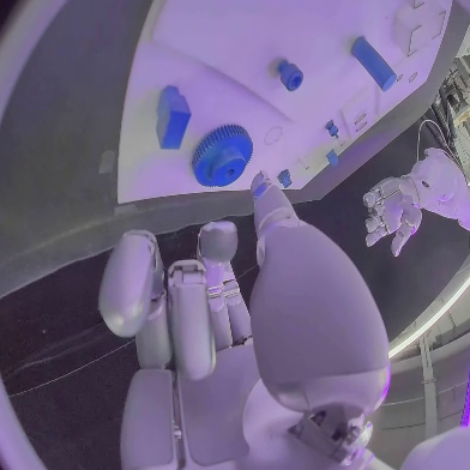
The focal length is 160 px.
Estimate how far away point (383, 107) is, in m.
0.200
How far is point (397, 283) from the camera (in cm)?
90.1
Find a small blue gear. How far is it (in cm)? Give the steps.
Location: (223, 155)
Edges: (202, 185), (241, 127)
Apparent span = √((241 - 202)² + (185 - 127)²) = 70 px
Real span ≈ 5.6 cm
Distance = focal length × real span / apparent span = 160 × 5.6 / 70 = 12.8 cm
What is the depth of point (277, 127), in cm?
15.4
